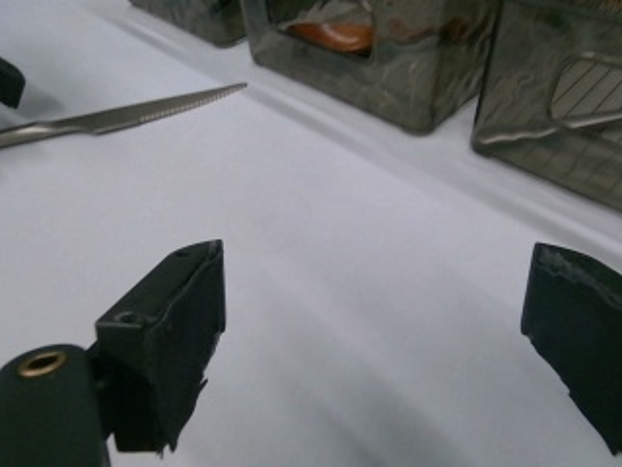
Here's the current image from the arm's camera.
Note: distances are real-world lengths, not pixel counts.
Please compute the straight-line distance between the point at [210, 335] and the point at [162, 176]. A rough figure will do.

0.16 m

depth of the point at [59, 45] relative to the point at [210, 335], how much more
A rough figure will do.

0.26 m

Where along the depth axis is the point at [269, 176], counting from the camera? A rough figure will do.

0.22 m

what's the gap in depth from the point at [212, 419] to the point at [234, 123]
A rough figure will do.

0.11 m

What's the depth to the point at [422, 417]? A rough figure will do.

0.13 m

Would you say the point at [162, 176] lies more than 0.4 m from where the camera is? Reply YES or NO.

NO

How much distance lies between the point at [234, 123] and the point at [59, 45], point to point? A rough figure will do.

0.20 m

